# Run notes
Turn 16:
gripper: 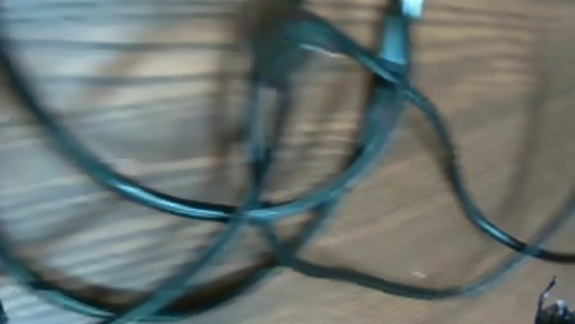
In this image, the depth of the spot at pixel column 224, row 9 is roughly 16.6 cm.
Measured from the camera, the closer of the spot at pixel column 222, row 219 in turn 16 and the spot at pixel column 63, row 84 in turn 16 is the spot at pixel column 63, row 84 in turn 16.
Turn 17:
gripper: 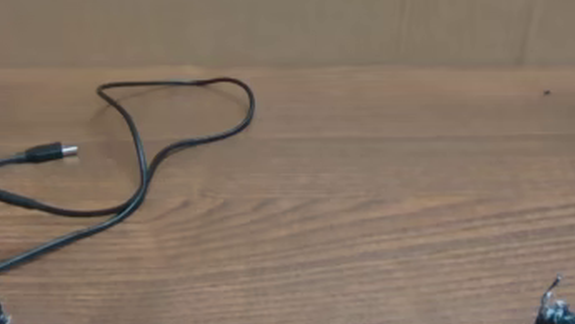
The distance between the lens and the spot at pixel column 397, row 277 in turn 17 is 34.0 cm.
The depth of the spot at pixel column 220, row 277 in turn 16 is 18.1 cm.
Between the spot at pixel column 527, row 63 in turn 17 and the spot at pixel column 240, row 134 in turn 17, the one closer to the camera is the spot at pixel column 240, row 134 in turn 17.
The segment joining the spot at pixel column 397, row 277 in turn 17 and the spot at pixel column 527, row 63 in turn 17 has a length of 40.5 cm.
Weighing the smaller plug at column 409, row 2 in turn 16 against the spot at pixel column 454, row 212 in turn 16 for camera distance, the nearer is the smaller plug at column 409, row 2 in turn 16.
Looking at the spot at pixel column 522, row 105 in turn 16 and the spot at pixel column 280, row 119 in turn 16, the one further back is the spot at pixel column 522, row 105 in turn 16.
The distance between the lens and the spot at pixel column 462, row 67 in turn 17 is 62.1 cm.
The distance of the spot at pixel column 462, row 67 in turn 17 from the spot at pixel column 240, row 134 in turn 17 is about 29.1 cm.
